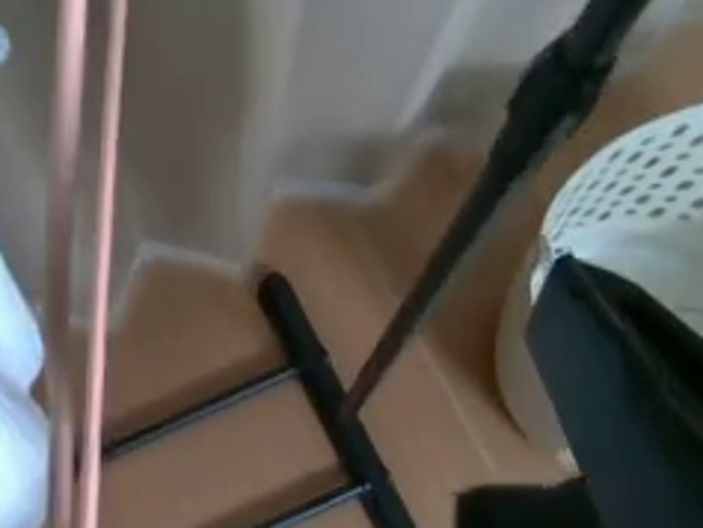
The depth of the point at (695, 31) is 5ft.
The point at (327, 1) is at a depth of 3ft.
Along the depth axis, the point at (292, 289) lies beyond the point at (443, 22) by 1ft.
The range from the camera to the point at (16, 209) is 3ft.
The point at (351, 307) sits 4ft from the camera.
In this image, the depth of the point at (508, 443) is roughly 4ft.
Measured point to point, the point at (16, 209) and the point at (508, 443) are 2ft apart.
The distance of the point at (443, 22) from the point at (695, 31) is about 2ft.
